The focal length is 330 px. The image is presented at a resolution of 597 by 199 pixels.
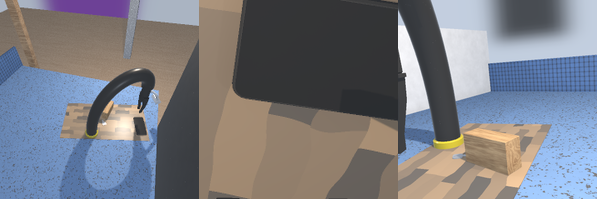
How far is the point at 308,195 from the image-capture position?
0.28 meters

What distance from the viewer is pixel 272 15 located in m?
0.19

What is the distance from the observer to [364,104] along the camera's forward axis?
0.22 metres

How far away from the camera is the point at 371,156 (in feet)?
0.85

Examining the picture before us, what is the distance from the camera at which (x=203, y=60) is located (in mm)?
206

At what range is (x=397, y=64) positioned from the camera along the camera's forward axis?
21.0 cm

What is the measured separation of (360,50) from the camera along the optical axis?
0.667ft
